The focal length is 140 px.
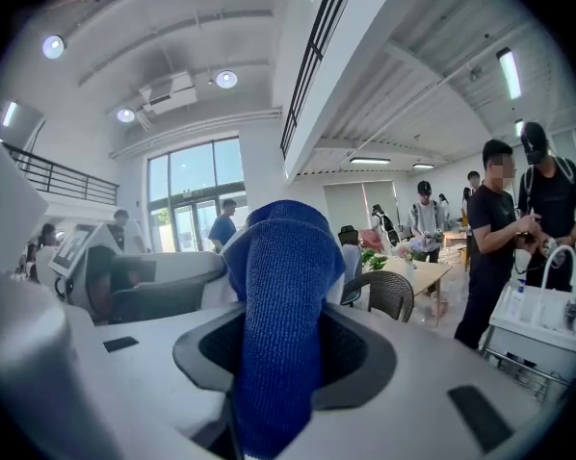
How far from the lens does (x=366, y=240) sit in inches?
170.22

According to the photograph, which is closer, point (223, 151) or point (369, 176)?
point (223, 151)

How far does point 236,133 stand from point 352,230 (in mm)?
4623

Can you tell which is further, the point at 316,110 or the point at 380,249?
the point at 380,249

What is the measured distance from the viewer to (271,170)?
164.27 inches

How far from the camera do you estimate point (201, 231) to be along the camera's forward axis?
404.9 centimetres

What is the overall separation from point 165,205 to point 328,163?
16.979 feet

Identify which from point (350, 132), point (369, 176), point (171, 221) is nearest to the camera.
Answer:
point (350, 132)

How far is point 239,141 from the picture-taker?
13.124 ft

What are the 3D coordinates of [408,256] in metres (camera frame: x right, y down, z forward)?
(0.879, 0.195, 0.877)

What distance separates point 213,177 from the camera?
162.31 inches

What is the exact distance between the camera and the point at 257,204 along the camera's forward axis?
411.1 centimetres

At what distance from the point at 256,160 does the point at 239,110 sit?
164.8 cm

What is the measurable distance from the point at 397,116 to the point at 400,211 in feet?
14.78

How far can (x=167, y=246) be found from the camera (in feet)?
12.41

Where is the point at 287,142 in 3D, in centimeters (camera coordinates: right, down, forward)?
(-0.7, -231.4, 350.8)

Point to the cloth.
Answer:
(280,324)

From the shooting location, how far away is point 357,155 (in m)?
3.02
